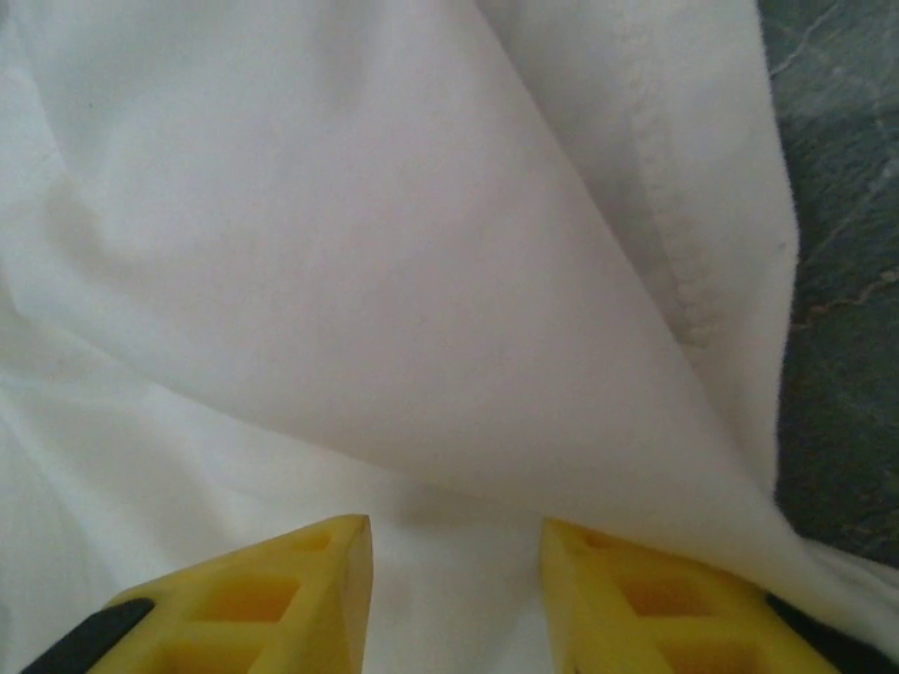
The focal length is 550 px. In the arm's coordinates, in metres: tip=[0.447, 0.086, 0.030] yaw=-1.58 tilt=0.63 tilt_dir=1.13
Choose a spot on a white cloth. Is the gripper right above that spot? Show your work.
White cloth: pixel (464, 246)
Where the gripper would land: (481, 518)
Offset right in the picture ≈ -0.001 m
Offset up in the picture ≈ 0.049 m
Picture right, in the arm's axes = (cos(yaw), sin(yaw)) = (cos(-1.58), sin(-1.58)) = (-0.009, -1.000)
Picture up, in the arm's axes = (-sin(yaw), cos(yaw)) = (1.000, -0.009)
Move = offset right × picture right + offset up × picture up = -0.001 × (-0.009, -1.000) + 0.049 × (1.000, -0.009) = (0.049, 0.001) m
Goal = tip + move = (0.447, 0.086) + (0.049, 0.001) = (0.496, 0.087) m
Length of the move = √(0.049² + 0.001²) = 0.049 m
Lined up (within 0.02 m)? 0.049 ≥ 0.02, so no
